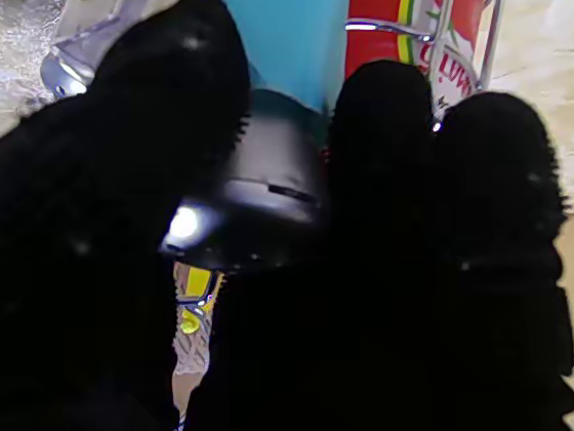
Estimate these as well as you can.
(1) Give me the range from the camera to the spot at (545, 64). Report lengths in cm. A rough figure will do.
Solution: 27
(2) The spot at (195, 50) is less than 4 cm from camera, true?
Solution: no
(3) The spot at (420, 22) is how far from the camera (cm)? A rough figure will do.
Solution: 16
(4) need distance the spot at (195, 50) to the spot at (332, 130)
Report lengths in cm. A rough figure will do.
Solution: 4
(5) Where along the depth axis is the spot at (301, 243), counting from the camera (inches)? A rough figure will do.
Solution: 5
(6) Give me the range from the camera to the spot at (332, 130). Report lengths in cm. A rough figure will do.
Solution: 12
